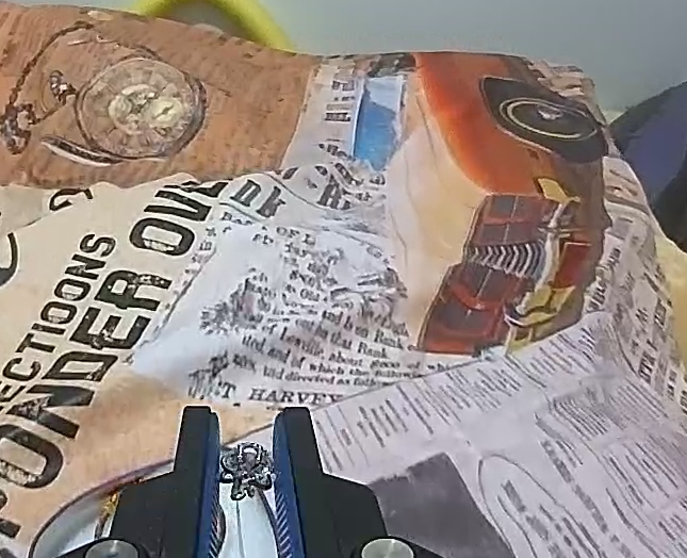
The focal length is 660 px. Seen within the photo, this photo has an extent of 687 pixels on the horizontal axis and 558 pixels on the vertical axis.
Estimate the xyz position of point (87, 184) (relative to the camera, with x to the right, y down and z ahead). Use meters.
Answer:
(-0.215, -0.080, 0.525)

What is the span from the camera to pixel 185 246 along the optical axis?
0.403m

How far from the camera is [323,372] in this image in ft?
1.161

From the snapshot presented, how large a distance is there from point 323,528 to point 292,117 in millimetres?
647

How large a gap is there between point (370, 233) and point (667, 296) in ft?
0.787

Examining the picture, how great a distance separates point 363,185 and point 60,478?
1.250ft

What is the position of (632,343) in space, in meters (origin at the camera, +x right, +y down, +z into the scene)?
(0.194, 0.042, 0.408)

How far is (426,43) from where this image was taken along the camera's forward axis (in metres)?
1.400

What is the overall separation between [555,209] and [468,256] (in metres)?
0.144

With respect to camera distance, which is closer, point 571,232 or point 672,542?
point 672,542

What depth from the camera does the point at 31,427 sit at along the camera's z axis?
0.947 ft

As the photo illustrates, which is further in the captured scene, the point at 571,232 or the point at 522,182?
the point at 522,182

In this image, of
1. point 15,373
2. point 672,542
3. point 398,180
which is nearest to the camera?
point 672,542

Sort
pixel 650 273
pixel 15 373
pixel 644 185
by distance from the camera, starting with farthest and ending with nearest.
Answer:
pixel 644 185 > pixel 650 273 > pixel 15 373

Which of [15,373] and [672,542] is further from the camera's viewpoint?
[15,373]

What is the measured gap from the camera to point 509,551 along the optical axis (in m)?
0.252

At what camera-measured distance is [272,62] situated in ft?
2.693

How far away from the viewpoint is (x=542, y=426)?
312 millimetres

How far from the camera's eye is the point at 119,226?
1.341 feet

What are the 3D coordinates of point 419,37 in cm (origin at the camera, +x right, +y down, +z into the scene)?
(18.0, -53.1, 139.4)

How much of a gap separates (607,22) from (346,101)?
37.05 inches

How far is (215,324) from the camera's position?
349 mm

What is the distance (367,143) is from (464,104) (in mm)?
114
